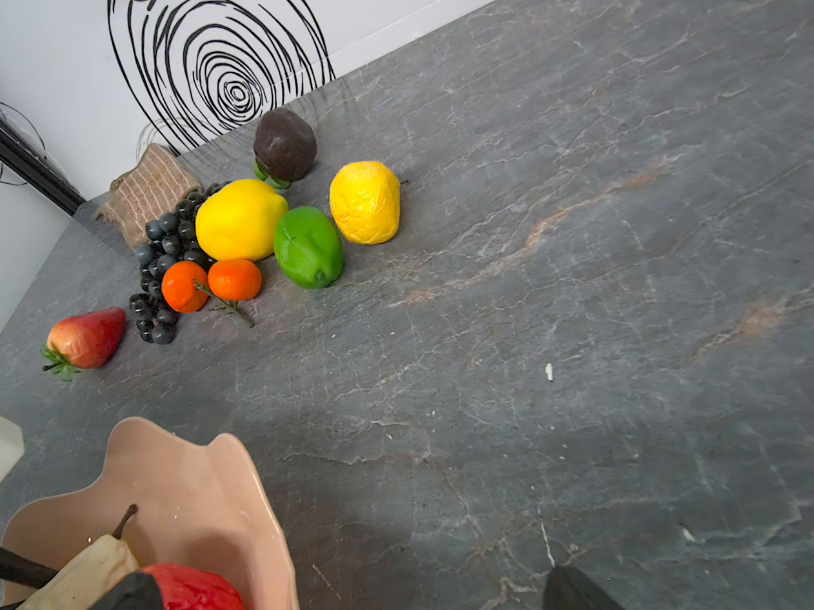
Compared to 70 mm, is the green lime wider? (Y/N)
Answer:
N
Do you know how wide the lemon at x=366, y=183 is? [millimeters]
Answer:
50 mm
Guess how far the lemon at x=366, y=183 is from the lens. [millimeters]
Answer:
297 mm
